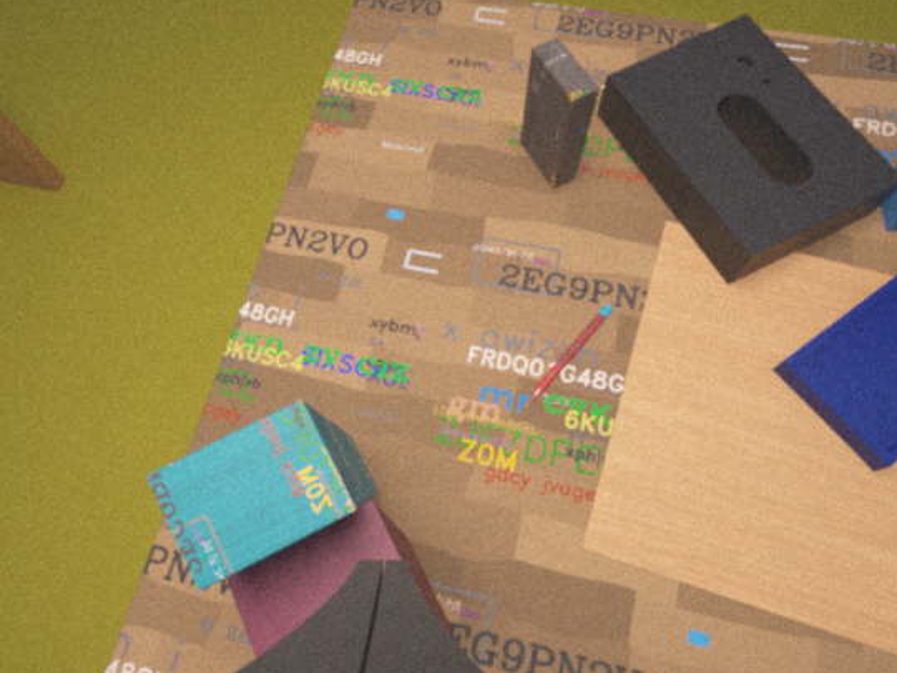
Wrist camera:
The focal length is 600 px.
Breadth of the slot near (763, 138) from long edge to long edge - 3.5 cm
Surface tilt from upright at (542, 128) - 0 degrees
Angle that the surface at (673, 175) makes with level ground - 89 degrees
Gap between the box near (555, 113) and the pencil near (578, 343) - 11.5 cm
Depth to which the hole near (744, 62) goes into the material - 0.4 cm
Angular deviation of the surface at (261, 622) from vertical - 90 degrees
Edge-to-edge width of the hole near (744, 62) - 1.3 cm
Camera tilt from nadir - 24 degrees
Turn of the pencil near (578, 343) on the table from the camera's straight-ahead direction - 43 degrees
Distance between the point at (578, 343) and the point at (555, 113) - 17.1 cm
